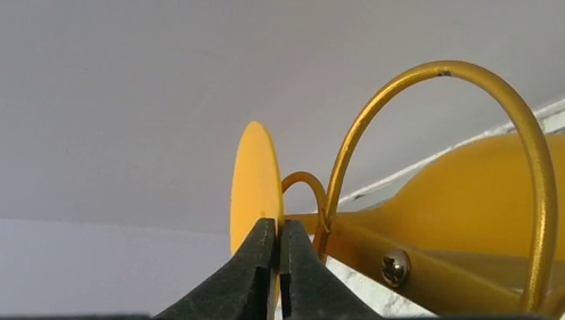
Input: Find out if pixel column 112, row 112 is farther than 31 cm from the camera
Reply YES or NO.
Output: YES
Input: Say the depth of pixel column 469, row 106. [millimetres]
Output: 486 mm
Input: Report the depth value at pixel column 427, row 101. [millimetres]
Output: 478 mm
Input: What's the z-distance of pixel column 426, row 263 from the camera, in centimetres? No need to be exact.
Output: 12 cm
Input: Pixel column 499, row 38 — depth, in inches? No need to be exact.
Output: 15 in
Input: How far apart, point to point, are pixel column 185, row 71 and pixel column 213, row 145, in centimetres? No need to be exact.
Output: 17 cm
